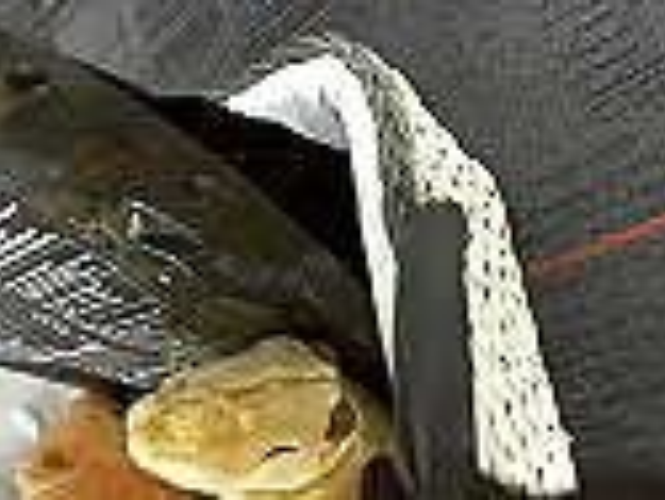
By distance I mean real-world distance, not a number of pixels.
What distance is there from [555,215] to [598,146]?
6.3cm

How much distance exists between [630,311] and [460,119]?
21.5 centimetres

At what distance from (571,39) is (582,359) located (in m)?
0.263

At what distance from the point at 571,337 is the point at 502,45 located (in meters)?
0.259

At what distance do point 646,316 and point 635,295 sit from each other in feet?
0.058

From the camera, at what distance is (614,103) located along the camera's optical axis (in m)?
0.365

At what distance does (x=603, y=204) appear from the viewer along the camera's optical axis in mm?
368

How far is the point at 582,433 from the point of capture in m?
0.373

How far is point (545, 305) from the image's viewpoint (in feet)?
1.279

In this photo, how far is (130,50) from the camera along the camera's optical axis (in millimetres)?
650

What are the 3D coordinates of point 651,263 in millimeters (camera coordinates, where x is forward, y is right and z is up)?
(352, 245, -10)

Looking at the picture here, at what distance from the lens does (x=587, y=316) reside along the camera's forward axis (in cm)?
37.4

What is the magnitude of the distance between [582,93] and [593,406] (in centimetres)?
25.5

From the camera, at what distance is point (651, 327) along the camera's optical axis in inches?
13.84

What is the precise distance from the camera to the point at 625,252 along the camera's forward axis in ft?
1.184

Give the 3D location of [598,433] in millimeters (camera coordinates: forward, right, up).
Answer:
(368, 214, -148)

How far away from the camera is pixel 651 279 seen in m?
0.352

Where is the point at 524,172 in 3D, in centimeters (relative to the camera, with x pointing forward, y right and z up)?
(39.9, 16.5, 6.7)
